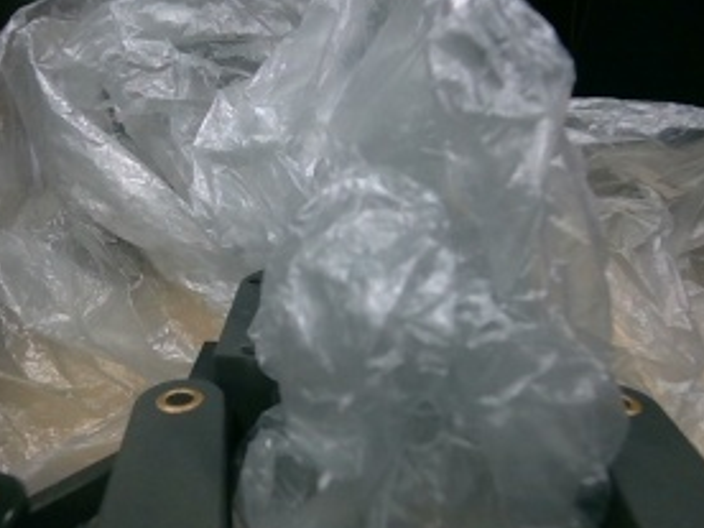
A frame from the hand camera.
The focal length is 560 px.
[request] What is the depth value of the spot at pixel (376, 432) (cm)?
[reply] ~7.3 cm.
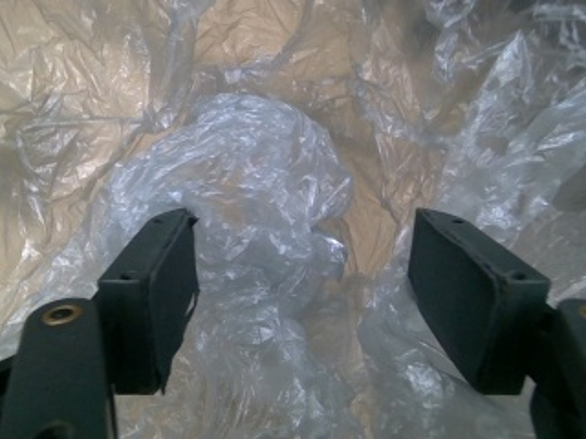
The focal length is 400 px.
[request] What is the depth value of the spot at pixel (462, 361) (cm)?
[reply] ~8.4 cm.
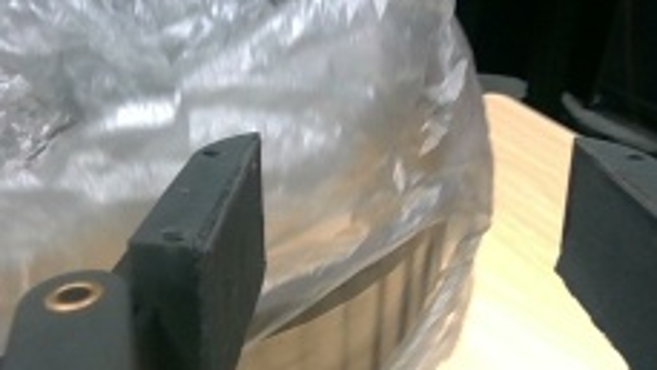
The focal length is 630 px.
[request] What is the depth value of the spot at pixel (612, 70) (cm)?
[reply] ~178.8 cm.
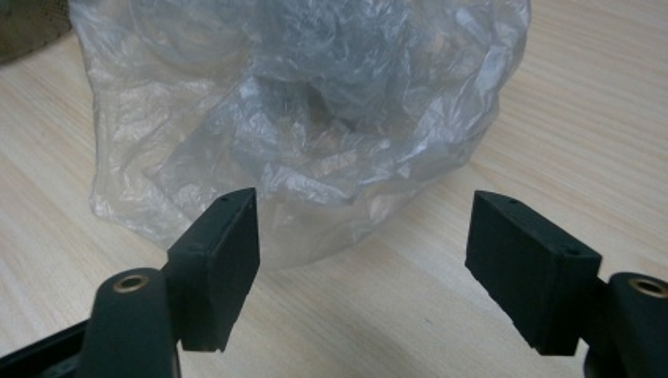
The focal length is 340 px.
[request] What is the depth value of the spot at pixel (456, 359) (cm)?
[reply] ~13.3 cm.
